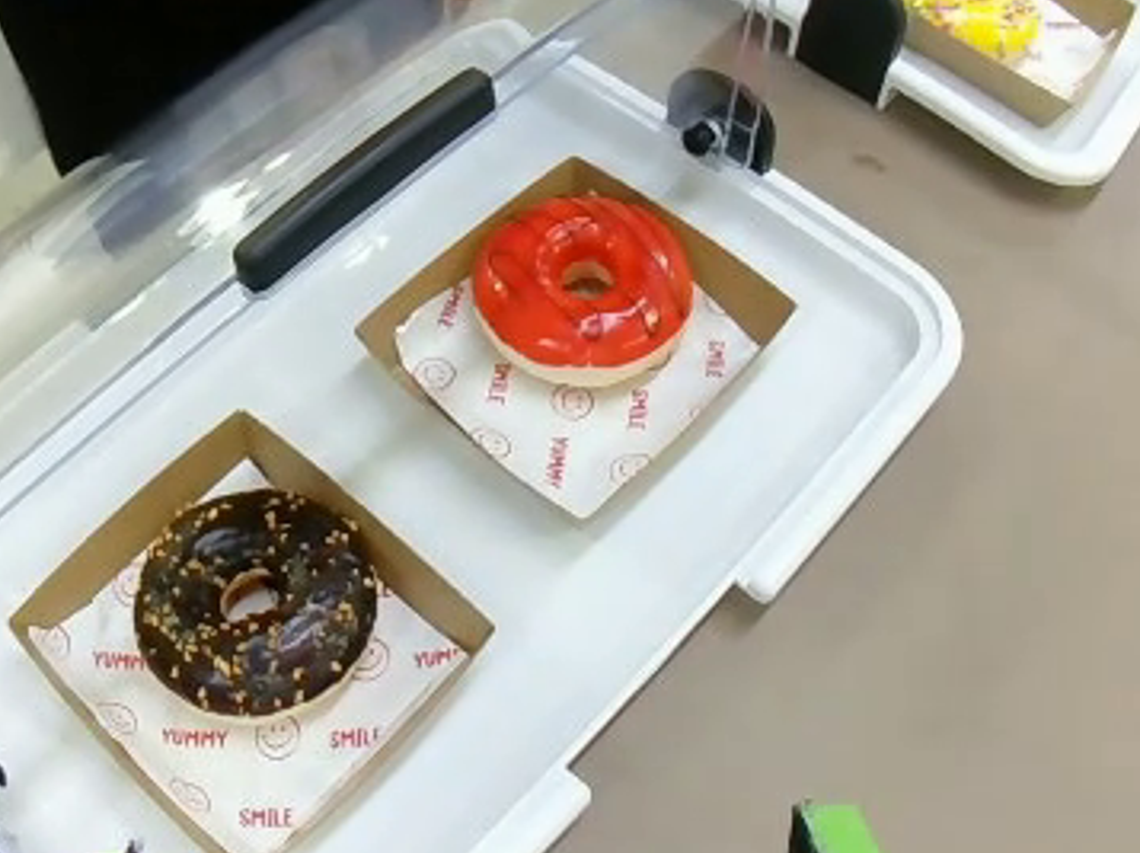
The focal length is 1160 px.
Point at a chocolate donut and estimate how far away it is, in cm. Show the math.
Pixel: (263, 662)
Opposite edges: (204, 706), (307, 500)
Span in pixels = √((307 − 204)² + (706 − 500)²) = 230 px
Actual span ≈ 8.8 cm
Depth = focal length × actual span ÷ span in pixels = 1160 × 8.8 ÷ 230 = 44.4 cm
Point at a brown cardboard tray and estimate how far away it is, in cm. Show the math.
Pixel: (241, 439)
Opposite edges: (121, 509), (383, 771)
Span in pixels = √((383 − 121)² + (771 − 509)²) = 371 px
Actual span ≈ 14.7 cm
Depth = focal length × actual span ÷ span in pixels = 1160 × 14.7 ÷ 371 = 46.0 cm
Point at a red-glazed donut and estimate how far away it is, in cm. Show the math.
Pixel: (582, 285)
Opposite edges: (474, 290), (691, 290)
Span in pixels = 691 − 474 = 217 px
Actual span ≈ 9.2 cm
Depth = focal length × actual span ÷ span in pixels = 1160 × 9.2 ÷ 217 = 49.2 cm
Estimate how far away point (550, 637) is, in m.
0.446
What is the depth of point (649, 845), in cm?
41.3
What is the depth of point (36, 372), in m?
0.302
